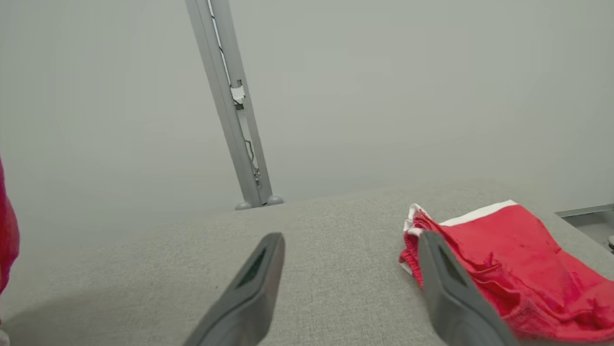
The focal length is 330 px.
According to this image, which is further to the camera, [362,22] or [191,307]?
[362,22]

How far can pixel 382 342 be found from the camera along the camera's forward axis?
23.5cm

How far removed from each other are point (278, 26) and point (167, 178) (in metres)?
0.393

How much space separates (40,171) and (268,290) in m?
0.853

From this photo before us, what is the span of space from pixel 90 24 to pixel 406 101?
60.1cm

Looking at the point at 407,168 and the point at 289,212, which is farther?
the point at 407,168

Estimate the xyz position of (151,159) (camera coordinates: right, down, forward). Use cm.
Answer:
(-32.4, -2.5, 74.8)

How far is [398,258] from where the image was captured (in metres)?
0.305

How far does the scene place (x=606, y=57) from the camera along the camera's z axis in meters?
0.684

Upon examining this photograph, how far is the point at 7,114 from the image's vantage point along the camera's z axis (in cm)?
70.3

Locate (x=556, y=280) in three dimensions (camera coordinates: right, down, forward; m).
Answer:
(0.189, 0.080, 0.224)

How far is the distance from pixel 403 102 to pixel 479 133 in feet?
0.663

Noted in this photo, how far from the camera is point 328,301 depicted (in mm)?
281

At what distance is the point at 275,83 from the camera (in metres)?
0.707

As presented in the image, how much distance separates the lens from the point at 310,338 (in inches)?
9.79

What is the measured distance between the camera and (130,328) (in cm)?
29.0
